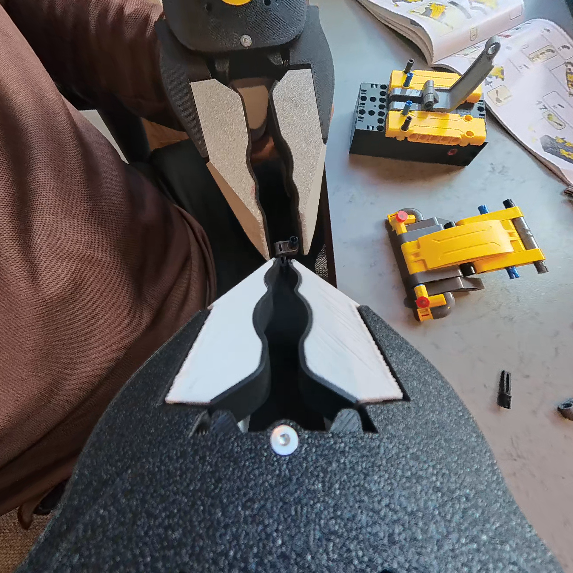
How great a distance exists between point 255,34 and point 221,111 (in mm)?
42

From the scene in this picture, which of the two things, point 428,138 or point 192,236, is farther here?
point 192,236

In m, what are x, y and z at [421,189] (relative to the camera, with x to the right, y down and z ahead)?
(0.117, -0.084, 0.208)

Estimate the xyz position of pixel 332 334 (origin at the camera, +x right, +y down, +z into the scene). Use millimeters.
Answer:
(16, 17, 84)

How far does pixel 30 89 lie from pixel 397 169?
0.272 metres

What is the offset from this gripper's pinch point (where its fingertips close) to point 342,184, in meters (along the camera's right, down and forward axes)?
(0.050, -0.076, 0.059)

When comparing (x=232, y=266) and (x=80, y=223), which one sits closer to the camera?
(x=80, y=223)

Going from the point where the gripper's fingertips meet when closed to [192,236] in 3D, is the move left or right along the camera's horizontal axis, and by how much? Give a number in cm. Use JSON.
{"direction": "left", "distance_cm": 10.8}

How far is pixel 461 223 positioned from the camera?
0.169 m

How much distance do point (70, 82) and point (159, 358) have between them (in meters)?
0.330

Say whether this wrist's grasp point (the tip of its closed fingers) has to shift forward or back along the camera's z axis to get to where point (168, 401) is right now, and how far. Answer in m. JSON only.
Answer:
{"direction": "back", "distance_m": 0.090}

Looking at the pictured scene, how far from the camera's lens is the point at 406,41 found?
267 mm

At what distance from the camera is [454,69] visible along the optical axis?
0.236 meters

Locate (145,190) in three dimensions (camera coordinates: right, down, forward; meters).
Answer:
(-0.133, -0.090, 0.226)

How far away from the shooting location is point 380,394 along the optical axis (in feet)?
0.214

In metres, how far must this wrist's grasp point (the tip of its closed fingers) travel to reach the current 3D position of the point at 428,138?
0.155

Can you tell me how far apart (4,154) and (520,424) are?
0.344m

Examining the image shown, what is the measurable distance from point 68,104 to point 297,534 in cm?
31.0

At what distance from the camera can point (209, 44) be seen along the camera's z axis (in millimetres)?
124

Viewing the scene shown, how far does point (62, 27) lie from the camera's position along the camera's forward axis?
0.673 ft

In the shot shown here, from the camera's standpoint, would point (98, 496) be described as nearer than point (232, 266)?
Yes

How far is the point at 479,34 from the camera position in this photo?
255 mm

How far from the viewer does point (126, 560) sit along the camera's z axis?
0.037 m

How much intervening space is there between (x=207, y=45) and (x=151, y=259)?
0.148m

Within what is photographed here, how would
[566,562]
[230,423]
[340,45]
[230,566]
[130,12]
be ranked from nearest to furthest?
[230,566] < [230,423] < [566,562] < [130,12] < [340,45]

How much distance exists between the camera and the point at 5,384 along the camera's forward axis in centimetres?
12.6

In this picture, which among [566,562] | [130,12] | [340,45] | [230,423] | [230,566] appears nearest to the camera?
[230,566]
